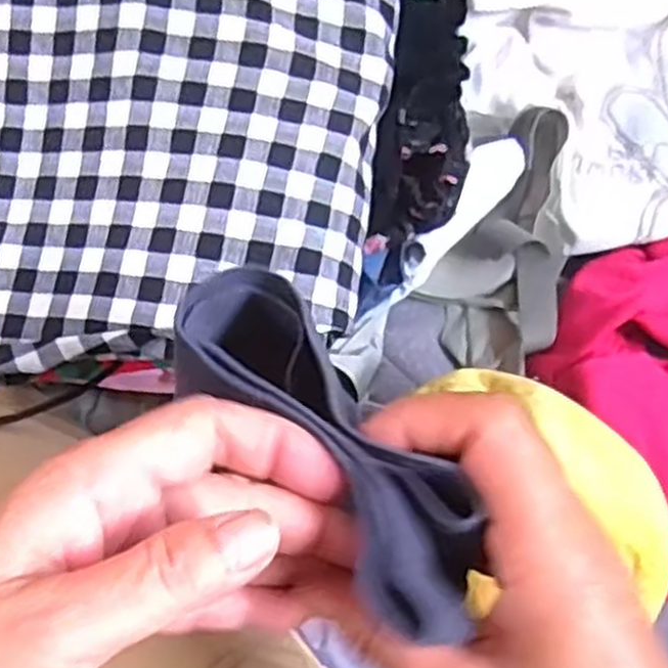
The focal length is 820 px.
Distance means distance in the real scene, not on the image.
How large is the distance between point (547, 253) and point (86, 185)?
1.033ft

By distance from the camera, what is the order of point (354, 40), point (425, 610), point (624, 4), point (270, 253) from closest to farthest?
point (425, 610), point (270, 253), point (354, 40), point (624, 4)

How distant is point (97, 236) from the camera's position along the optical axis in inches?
16.21

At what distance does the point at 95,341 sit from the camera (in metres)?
0.40

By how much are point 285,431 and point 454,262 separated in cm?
38.6

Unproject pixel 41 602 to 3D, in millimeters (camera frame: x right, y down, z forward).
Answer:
(-71, 65, 184)

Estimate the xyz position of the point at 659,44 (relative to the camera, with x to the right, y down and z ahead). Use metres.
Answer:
(0.223, -0.199, 0.637)

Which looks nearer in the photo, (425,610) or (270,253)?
(425,610)

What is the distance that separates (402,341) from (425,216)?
0.372 ft

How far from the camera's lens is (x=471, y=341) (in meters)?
0.60

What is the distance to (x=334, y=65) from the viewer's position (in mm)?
440

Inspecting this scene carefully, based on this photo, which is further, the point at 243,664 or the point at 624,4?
the point at 624,4

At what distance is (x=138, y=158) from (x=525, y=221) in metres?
0.29

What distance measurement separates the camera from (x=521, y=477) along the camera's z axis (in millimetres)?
230

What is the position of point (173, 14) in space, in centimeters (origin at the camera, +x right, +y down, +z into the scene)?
(-8.4, -15.9, 42.6)

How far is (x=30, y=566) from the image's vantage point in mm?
196

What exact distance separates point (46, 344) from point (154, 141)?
0.12 metres

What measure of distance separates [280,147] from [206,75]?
54 millimetres

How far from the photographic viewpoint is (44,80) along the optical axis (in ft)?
1.41

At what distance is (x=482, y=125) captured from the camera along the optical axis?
0.63 m

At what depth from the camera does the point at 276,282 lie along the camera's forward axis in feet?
0.98

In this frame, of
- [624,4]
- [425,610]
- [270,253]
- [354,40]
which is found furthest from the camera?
[624,4]
